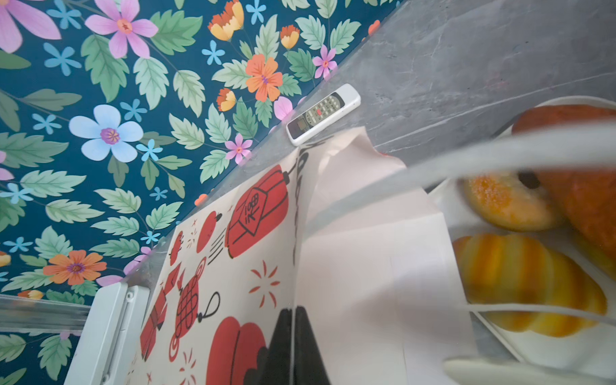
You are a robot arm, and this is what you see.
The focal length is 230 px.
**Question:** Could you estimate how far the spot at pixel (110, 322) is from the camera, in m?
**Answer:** I'd estimate 0.322 metres.

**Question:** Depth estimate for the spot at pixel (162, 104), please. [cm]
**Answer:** About 35.0 centimetres.

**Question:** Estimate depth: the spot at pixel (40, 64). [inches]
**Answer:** Estimated at 10.2 inches.

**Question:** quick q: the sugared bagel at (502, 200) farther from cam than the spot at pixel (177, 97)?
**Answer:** No.

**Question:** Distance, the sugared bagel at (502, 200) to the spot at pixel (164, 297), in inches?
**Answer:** Looks like 12.0 inches.

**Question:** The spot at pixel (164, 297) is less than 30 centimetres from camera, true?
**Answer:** Yes.

